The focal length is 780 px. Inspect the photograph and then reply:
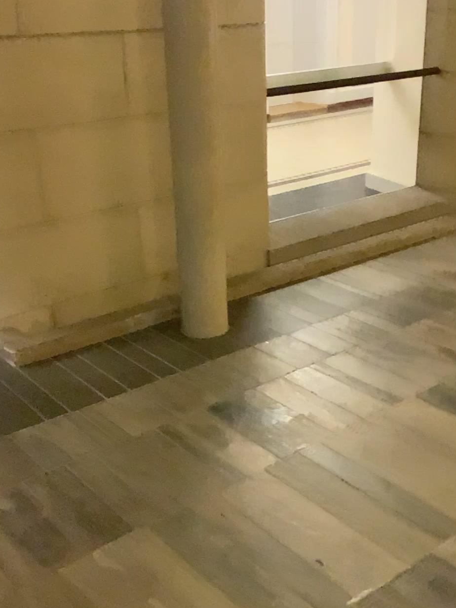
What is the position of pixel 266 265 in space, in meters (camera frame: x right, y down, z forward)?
(0.21, -0.21, 4.31)

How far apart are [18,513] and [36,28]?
6.64 feet

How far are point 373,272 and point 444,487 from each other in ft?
6.64

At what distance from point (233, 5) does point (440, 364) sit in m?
2.04

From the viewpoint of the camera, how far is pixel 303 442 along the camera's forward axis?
8.91ft

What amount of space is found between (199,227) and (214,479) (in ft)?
4.06

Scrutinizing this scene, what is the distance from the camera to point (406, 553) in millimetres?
2169

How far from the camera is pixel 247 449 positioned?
2685 millimetres

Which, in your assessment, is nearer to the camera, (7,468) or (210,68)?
(7,468)

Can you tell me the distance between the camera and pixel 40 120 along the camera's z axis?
11.3 ft

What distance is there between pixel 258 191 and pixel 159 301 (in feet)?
3.19

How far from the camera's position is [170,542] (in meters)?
2.24

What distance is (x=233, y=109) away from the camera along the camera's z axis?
13.3 ft

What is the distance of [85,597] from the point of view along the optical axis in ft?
6.66

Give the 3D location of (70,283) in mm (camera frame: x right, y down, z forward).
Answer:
(-754, -98, 3755)

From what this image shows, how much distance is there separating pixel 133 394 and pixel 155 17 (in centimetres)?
179

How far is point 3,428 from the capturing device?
2.86 metres

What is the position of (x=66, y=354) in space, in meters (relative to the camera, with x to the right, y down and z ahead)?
(-0.71, 0.22, 3.47)

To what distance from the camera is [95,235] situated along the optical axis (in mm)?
3773
